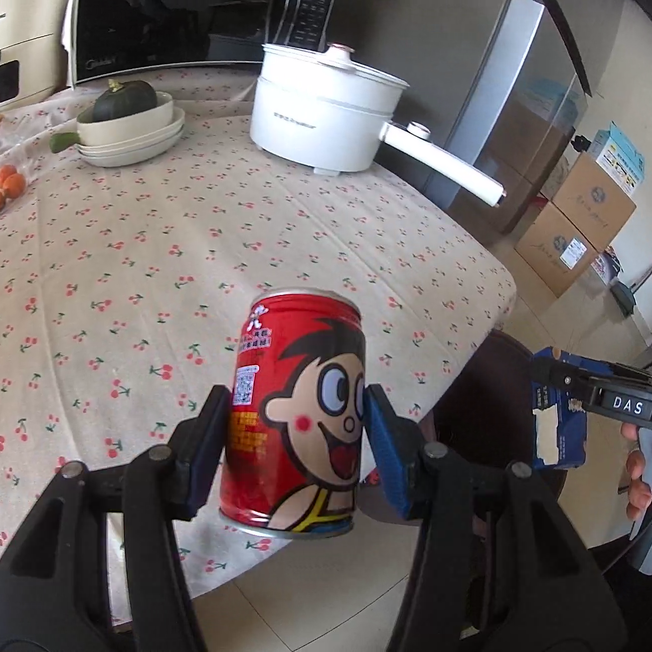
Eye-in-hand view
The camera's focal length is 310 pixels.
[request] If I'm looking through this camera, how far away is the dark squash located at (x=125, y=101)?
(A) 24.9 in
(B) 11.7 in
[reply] B
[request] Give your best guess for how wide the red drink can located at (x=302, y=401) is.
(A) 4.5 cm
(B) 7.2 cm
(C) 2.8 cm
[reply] A
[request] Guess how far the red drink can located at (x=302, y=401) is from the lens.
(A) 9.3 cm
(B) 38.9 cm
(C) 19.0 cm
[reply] A
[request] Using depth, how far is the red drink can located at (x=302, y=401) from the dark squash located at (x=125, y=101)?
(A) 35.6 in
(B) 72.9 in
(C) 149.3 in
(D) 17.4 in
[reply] D
